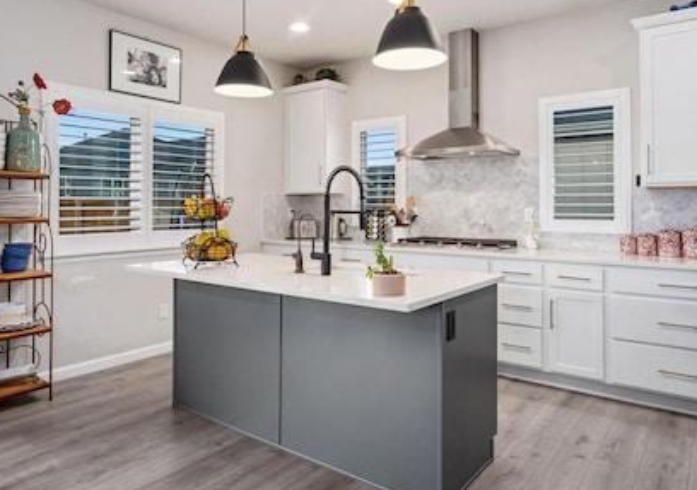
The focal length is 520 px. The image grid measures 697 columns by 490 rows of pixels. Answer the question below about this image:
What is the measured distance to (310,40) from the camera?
183 inches

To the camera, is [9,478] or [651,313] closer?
[9,478]

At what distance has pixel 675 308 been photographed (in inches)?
122

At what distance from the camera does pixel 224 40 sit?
15.2 ft

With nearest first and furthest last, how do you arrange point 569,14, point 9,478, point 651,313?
point 9,478, point 651,313, point 569,14

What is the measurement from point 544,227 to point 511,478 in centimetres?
229

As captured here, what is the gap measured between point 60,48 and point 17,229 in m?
1.30

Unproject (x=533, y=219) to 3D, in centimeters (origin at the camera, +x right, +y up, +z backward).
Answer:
(151, 21, -421)

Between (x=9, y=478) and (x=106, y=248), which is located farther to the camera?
(x=106, y=248)

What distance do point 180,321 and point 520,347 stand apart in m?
2.31

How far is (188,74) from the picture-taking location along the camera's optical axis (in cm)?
455

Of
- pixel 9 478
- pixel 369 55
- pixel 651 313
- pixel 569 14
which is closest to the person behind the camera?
pixel 9 478

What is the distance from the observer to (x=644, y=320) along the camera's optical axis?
3.21 m

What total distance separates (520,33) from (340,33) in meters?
1.50

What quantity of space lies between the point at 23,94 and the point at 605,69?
3.99 m

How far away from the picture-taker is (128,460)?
2.63 meters

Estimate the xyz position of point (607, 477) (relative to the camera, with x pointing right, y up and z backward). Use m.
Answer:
(1.18, -1.06, -2.41)

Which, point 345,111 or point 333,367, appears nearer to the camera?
point 333,367

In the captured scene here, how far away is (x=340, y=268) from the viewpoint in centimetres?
292

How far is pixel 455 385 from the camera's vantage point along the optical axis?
220 cm

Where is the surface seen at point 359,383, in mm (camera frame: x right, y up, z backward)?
(53, -614, -2367)

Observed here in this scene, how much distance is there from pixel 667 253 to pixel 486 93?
6.35 feet

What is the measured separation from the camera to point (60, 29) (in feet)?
12.1
